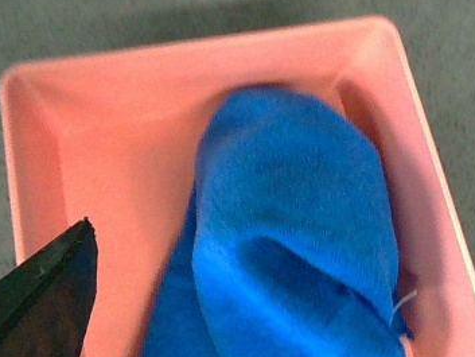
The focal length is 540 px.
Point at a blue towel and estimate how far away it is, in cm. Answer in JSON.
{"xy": [288, 260], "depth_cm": 29.2}
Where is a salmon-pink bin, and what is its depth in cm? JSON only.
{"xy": [81, 139], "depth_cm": 39.2}
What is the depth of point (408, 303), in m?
0.360
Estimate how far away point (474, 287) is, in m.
0.293
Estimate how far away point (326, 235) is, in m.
0.282
